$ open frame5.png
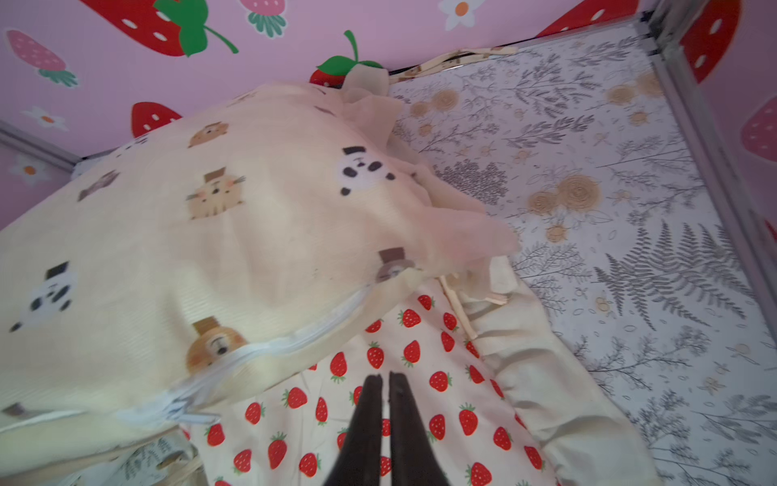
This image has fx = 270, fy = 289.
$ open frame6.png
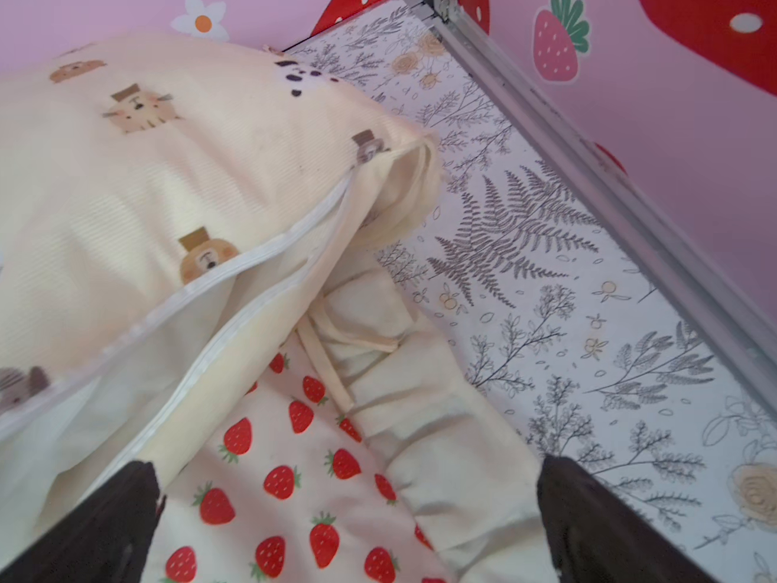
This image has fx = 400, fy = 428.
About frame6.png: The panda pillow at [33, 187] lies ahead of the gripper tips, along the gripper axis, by 10 cm.
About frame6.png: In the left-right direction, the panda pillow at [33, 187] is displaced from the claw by 14 cm to the left.
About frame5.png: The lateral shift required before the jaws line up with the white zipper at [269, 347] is 5 cm to the left.
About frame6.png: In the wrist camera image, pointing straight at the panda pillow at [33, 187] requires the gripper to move up.
